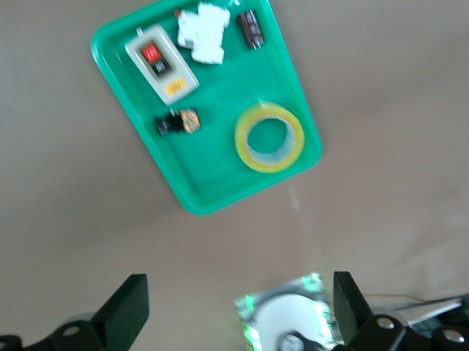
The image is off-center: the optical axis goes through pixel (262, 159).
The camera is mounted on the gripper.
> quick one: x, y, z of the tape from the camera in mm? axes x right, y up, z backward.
(3, -4, -525)
